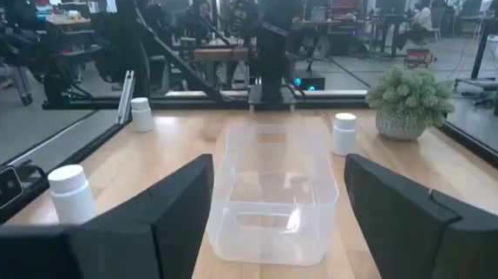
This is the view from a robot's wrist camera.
Input: Do you know how far the fingertips are from the white bottle at pixel [69, 187]?
A) 0.870 meters
B) 0.323 meters
C) 0.530 meters
Output: B
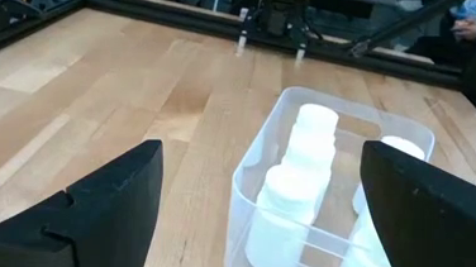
Input: Do you know how far the fingertips are from the white bottle at pixel [285, 200]?
A) 0.171 meters
B) 0.348 meters
C) 0.084 meters
D) 0.708 meters
Output: A
